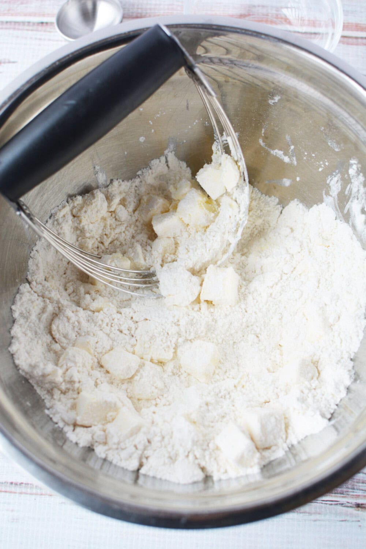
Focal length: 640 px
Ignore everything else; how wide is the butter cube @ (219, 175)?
2cm
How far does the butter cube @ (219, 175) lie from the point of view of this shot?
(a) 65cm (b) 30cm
b
